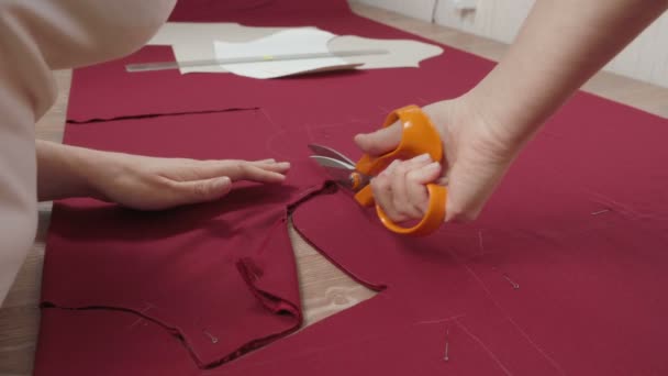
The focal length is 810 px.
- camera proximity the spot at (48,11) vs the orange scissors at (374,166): the spot at (48,11)
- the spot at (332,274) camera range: 82.3 cm
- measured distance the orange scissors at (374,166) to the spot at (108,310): 33.6 cm
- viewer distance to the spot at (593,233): 89.0 cm
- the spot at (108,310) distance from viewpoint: 74.2 cm
